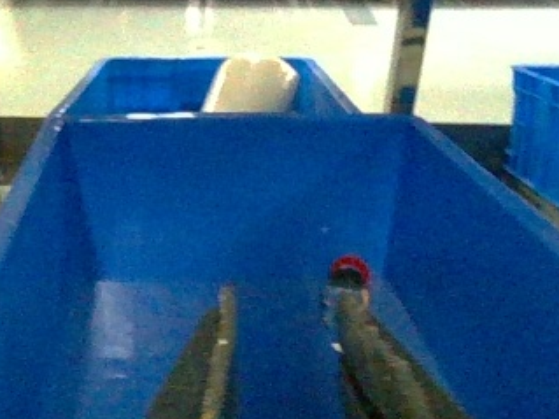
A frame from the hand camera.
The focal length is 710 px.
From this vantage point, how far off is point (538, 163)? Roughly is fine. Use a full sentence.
Along the camera's viewing axis, point (538, 163) is 106 cm out.
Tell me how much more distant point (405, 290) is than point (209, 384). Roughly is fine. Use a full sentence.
Subtracting the depth of point (209, 384) from that of point (405, 290) gives 60 cm.
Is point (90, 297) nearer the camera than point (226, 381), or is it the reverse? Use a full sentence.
Between point (90, 297) and point (226, 381), the one closer to the camera is point (226, 381).
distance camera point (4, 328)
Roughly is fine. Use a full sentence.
The camera is separated from point (4, 328) by 38 cm.
